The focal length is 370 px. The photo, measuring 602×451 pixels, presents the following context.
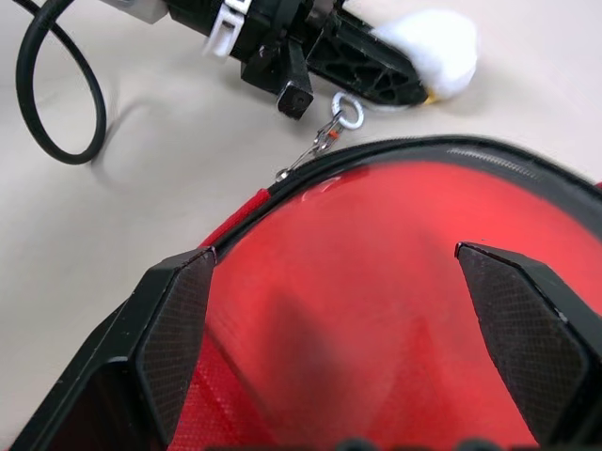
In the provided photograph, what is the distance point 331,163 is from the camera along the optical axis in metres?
0.166

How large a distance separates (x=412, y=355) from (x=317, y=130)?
0.435 feet

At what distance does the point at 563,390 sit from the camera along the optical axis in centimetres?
6.3

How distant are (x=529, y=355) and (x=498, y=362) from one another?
0.042 feet

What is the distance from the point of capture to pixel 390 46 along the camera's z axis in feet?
0.676

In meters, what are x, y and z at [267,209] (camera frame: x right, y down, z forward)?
(-0.011, -0.005, 0.154)

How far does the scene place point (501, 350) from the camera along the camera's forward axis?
0.082 meters

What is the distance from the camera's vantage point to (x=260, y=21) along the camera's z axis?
0.172 metres

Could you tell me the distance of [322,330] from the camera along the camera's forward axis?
0.406 ft

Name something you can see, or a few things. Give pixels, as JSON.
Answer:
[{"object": "chain", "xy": [346, 112]}]

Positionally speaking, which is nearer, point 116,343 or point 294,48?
point 116,343

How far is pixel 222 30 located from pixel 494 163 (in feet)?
0.489

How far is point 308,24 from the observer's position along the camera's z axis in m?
0.181

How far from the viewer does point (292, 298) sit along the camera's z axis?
12.8 cm

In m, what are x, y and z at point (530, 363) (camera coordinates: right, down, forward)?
(0.046, 0.027, 0.071)

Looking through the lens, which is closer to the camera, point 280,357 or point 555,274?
point 555,274

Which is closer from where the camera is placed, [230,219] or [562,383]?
[562,383]

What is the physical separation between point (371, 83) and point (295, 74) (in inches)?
2.12
